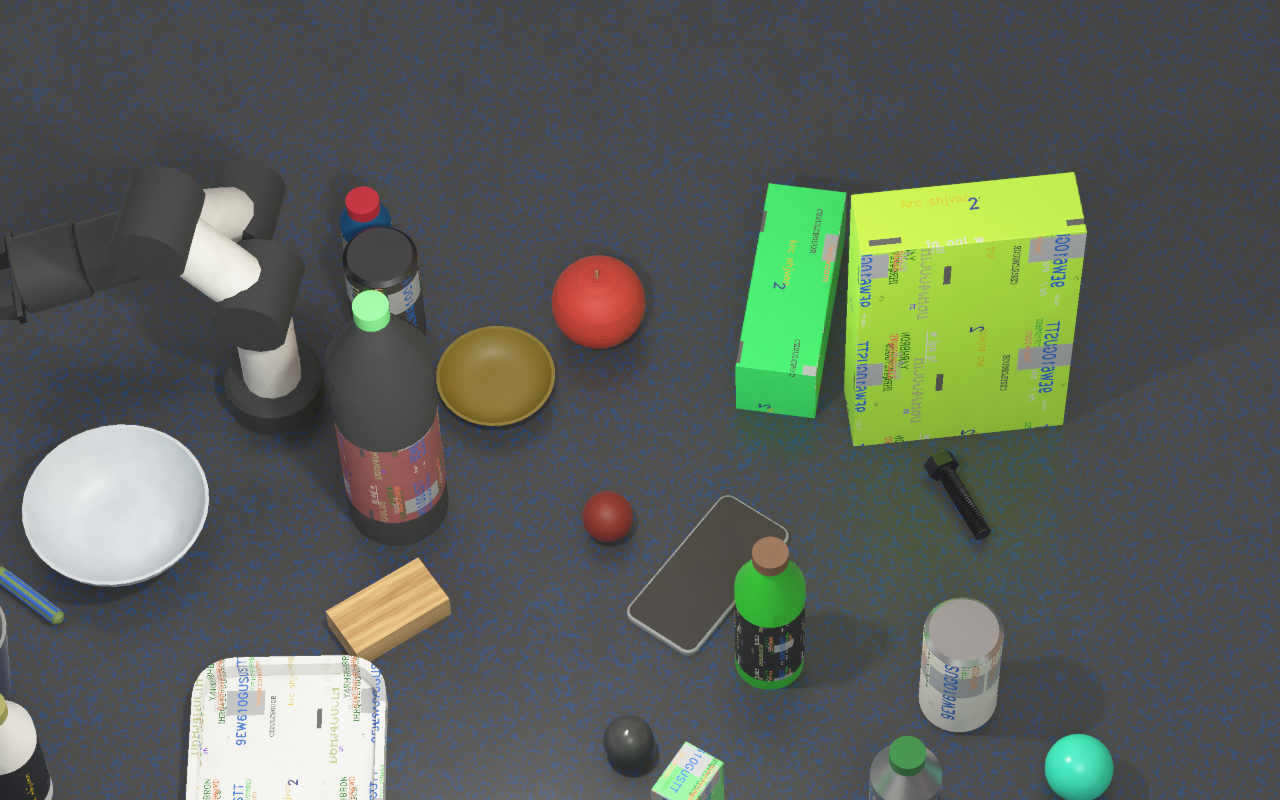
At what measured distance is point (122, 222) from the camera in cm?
334.0

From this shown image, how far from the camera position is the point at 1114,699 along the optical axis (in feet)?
11.108

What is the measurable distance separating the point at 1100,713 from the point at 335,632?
65.7cm

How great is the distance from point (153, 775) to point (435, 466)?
35.4 cm

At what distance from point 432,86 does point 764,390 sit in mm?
479

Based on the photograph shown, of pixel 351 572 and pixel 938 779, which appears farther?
pixel 351 572

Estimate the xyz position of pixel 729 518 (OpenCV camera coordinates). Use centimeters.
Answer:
(7.8, 10.3, 348.1)

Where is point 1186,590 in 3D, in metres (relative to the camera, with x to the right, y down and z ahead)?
(0.471, 0.164, 3.441)

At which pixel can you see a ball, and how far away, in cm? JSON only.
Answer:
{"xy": [1079, 767], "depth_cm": 329.2}

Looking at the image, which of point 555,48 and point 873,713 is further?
point 555,48

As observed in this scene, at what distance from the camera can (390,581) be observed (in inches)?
135.21

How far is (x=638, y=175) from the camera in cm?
369.2

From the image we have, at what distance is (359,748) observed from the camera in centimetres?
337.4

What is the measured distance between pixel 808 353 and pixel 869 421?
8.0cm

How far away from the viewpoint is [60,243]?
3491mm

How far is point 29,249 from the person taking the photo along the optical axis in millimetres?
3493

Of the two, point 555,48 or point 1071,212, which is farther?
point 555,48

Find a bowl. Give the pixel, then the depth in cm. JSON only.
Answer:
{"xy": [115, 505], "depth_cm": 350.8}

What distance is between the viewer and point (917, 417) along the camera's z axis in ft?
11.473
